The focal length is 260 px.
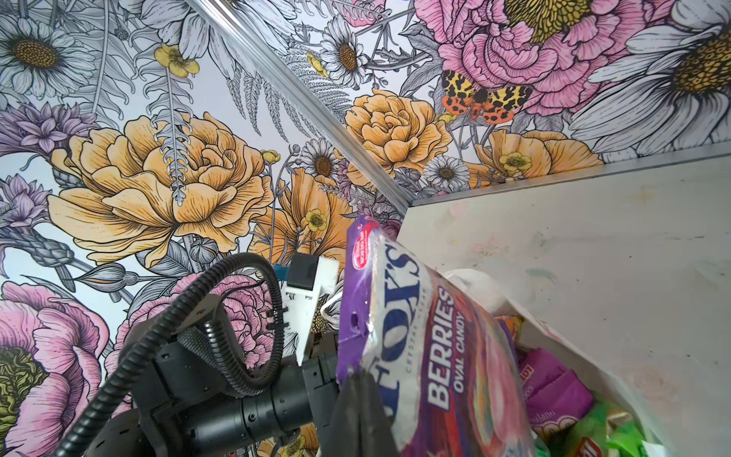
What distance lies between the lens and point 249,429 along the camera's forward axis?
0.661 ft

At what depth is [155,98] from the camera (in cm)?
48.9

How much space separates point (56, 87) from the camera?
1.356ft

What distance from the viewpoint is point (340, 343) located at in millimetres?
103

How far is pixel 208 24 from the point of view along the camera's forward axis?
54.5cm

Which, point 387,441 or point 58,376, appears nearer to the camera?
point 387,441

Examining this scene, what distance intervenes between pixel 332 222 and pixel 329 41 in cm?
38.8

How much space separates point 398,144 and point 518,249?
0.377 m

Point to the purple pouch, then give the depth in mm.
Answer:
(427, 336), 117 mm

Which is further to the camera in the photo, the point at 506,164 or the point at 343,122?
the point at 343,122

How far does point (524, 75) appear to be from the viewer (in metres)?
0.423

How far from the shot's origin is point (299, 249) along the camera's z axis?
2.166 ft

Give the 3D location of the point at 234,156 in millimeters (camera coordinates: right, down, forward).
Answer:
(-276, -179, 571)

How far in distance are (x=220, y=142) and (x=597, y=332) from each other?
2.446 ft

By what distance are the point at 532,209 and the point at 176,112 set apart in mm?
747

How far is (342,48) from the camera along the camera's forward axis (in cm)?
52.2

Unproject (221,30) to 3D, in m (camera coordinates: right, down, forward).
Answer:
(-0.295, -0.429, 0.554)
